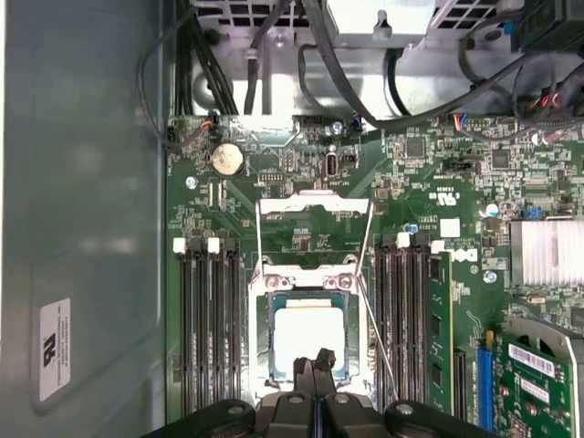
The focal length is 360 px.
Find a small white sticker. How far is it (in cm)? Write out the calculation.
Location: (56, 315)
Edges: (54, 303), (54, 391)
Apparent span = 391 - 303 = 88 px
True span ~ 3.0 cm
Depth = focal length * true span / apparent span = 360 * 3.0 / 88 = 12.3 cm
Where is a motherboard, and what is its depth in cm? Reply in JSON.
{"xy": [341, 236], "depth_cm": 23.7}
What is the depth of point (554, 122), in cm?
24.1
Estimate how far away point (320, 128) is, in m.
0.239
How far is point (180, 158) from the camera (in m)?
0.236
